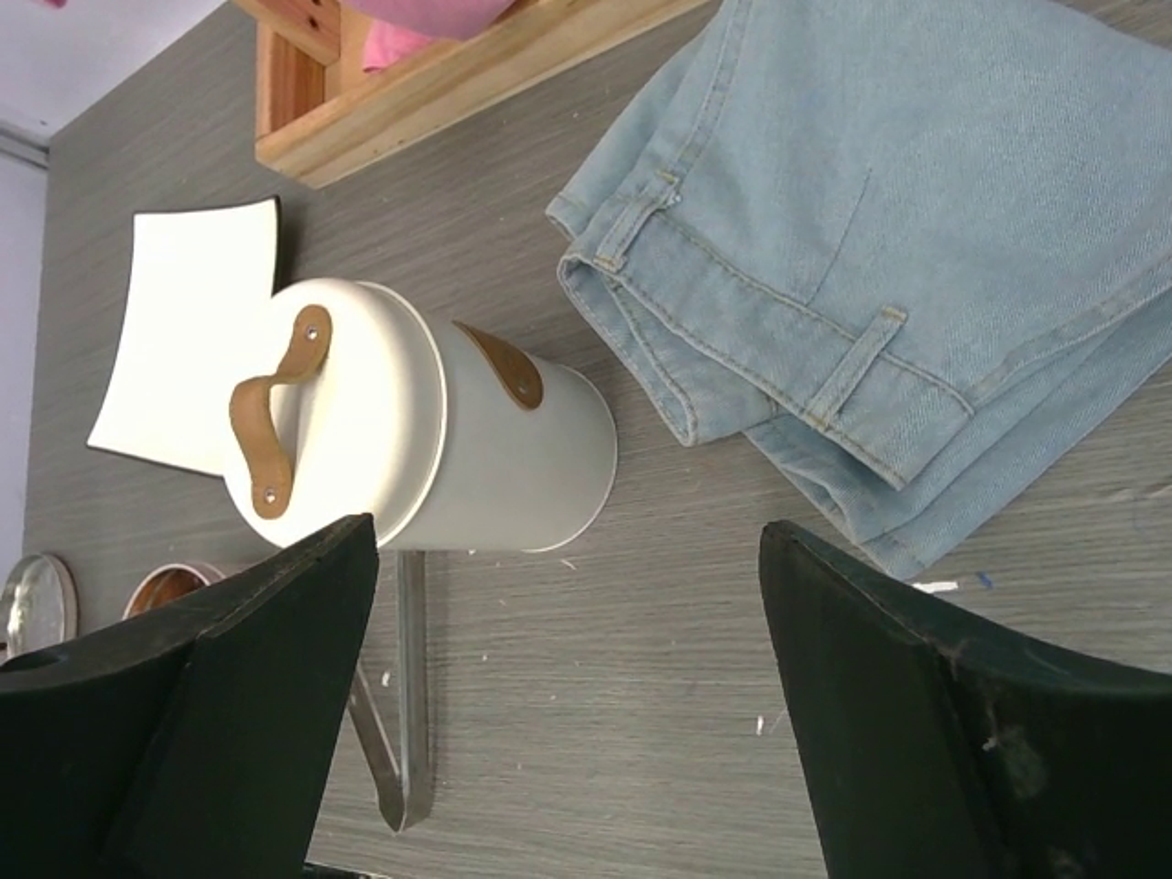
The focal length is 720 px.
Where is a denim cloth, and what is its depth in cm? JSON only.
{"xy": [868, 229], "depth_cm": 31.0}
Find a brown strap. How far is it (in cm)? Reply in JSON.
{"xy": [270, 471], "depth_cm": 26.8}
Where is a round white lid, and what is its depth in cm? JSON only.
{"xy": [359, 429], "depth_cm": 25.6}
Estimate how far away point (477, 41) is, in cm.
40.1
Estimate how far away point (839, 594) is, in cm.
10.5
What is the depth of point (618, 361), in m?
0.386
